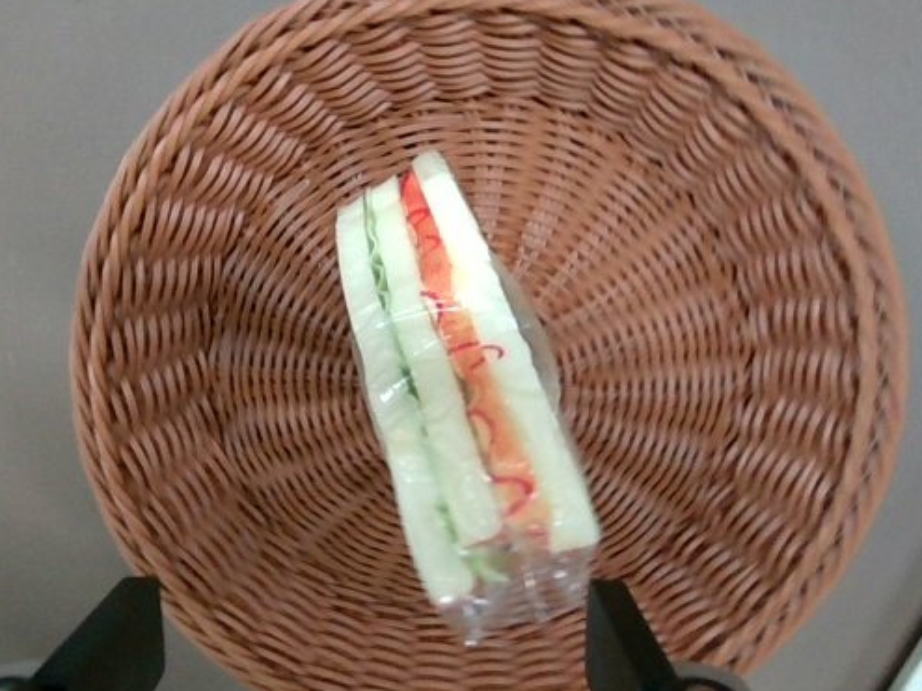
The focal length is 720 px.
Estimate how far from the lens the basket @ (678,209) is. 10.9 inches.
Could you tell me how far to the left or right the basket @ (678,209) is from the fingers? 4.2 inches to the right.
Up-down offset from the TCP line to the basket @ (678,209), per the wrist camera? Around 3.5 inches up, I think.
